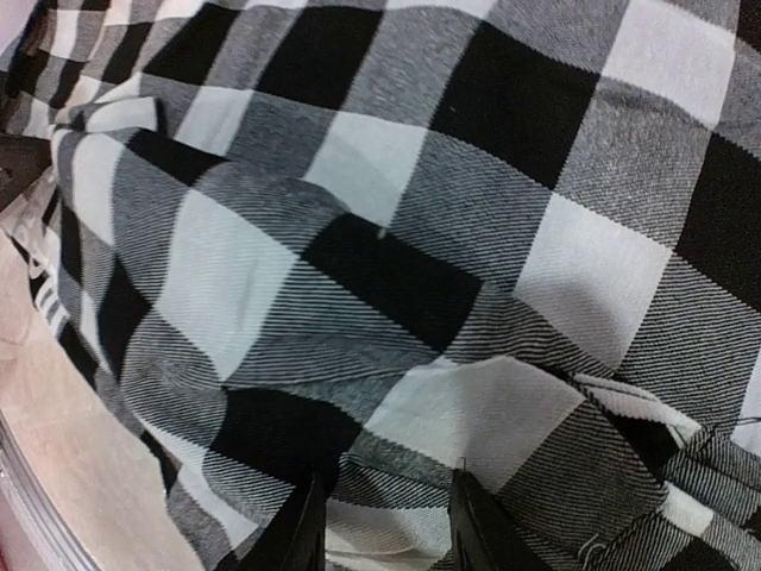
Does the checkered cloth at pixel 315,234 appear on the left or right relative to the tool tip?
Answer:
Left.
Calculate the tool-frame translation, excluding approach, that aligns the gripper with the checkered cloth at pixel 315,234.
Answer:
Left 0.6in / up 2.3in.
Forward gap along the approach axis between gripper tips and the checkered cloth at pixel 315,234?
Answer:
1.0in.
